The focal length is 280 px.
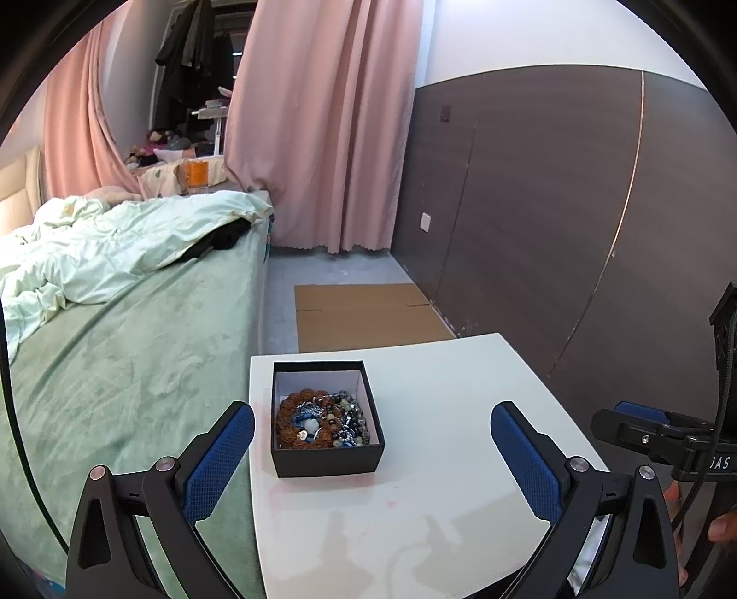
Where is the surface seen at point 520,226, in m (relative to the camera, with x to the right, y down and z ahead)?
(0.491, -0.309, 0.806)

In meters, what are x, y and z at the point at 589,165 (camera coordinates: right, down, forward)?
(0.585, -0.414, 0.504)

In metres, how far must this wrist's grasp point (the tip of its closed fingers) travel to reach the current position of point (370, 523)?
0.177

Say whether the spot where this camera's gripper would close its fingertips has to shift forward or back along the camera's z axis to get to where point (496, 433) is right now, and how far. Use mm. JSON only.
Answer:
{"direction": "back", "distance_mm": 32}

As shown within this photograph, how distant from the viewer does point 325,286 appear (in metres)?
1.446

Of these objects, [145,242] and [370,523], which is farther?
[145,242]

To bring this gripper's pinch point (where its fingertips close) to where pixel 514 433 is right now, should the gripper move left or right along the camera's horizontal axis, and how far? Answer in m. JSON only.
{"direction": "right", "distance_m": 0.050}

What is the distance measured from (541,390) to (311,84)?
5.398 ft

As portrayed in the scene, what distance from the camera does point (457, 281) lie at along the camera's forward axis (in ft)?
3.896

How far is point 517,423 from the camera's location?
86 millimetres

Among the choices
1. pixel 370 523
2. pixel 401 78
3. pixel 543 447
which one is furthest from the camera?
pixel 401 78

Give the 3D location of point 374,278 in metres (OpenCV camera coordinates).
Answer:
(0.021, -0.238, 1.593)

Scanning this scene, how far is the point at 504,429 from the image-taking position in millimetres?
91

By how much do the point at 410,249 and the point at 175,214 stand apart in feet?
4.074

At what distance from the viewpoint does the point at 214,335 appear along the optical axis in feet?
1.320

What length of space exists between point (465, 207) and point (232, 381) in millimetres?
1092

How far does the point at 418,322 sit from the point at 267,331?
654 mm

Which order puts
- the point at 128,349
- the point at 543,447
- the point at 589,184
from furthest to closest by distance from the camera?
the point at 589,184
the point at 128,349
the point at 543,447

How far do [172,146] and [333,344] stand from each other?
1.948m

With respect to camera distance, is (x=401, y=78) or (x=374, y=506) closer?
(x=374, y=506)

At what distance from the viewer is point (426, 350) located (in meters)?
0.439

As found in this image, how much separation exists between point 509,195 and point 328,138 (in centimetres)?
102.7

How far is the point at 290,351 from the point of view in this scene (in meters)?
1.020

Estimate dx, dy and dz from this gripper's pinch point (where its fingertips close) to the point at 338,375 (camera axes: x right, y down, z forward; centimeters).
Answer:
(-3.8, 2.9, 19.3)

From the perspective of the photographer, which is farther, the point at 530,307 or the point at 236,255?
the point at 530,307

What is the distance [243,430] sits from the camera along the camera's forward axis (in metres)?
0.094

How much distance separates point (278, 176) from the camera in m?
1.365
